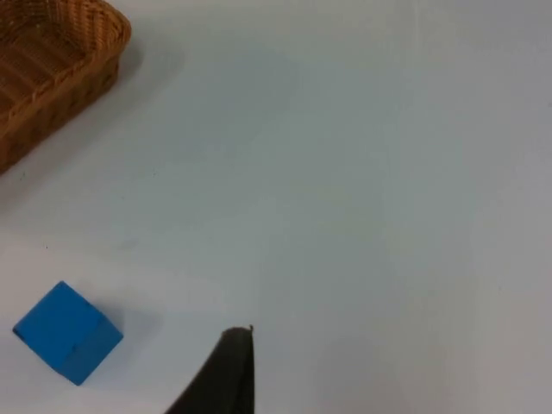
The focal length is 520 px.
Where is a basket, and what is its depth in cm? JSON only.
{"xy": [62, 47], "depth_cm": 59.3}
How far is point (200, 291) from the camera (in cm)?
44.9
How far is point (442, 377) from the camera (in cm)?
40.6
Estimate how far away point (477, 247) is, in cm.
46.1
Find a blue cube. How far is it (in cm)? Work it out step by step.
Location: (67, 332)
Endpoints: (37, 303), (100, 362)
Apparent span = √((100 − 37)² + (362 − 303)²) = 86 px
Actual span ≈ 6.6 cm
Depth = focal length × actual span / apparent span = 520 × 6.6 / 86 = 39.9 cm
